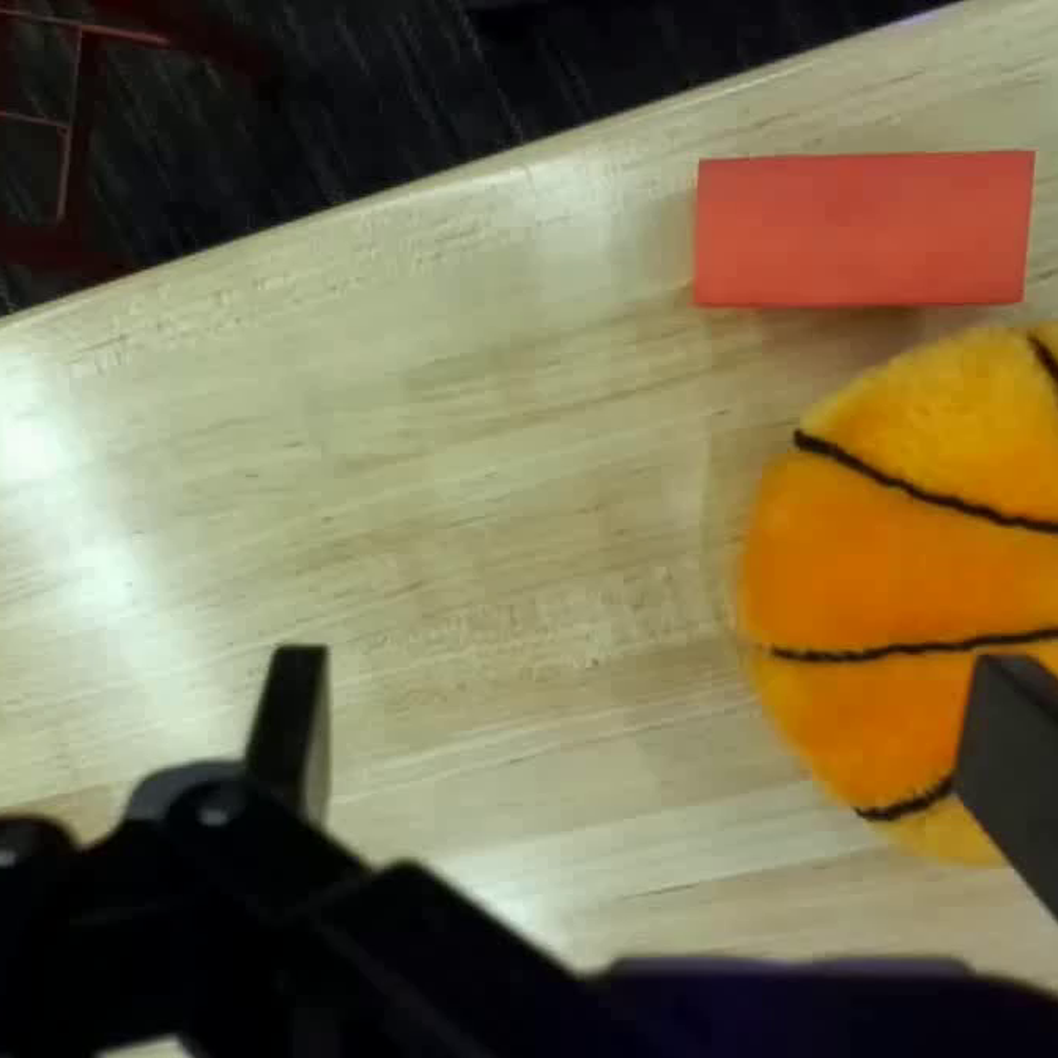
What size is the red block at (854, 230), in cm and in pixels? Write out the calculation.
True size ≈ 8.0 cm
Edges: (696, 233), (1027, 227)
Size in the image = √((1027 - 696)² + (233 - 227)²) = 331 px
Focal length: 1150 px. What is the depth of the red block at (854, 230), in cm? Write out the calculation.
Distance from the camera = focal length · true size / size in the image = 1150 · 8.0 / 331 = 27.8 cm
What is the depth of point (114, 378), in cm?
36.9
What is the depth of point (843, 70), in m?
0.319
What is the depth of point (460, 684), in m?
0.377
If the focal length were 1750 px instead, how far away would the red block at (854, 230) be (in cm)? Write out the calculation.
Distance from the camera = focal length · true size / size in the image = 1750 · 8.0 / 331 = 42.3 cm
